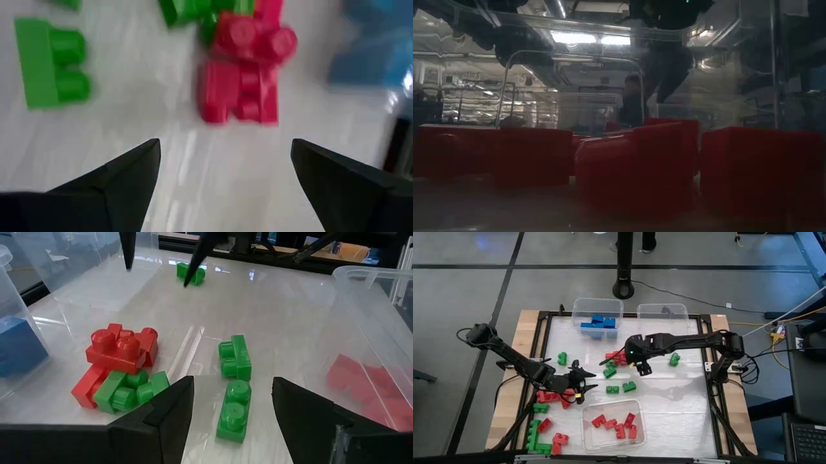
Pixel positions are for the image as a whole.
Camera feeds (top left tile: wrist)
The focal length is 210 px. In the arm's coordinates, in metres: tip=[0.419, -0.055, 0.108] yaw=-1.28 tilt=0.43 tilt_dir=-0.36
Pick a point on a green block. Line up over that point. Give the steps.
Green block: pixel (50, 61)
Spot straight below the gripper: (186, 132)
Offset right in the picture ≈ -0.106 m
Offset up in the picture ≈ 0.057 m
Picture right, in the arm's axes = (cos(yaw), sin(yaw)) = (cos(-1.28), sin(-1.28)) = (0.287, -0.958)
Picture up, in the arm's axes = (-sin(yaw), cos(yaw)) = (0.958, 0.287)
Move = offset right · picture right + offset up · picture up = -0.106 · (0.287, -0.958) + 0.057 · (0.958, 0.287) = (0.024, 0.118) m
Target = tip + move = (0.419, -0.055) + (0.024, 0.118) = (0.443, 0.063) m
Distance to move = √(0.024² + 0.118²) = 0.120 m
Lined up before moving (within 0.02 m)? 0.120 ≥ 0.02, so no
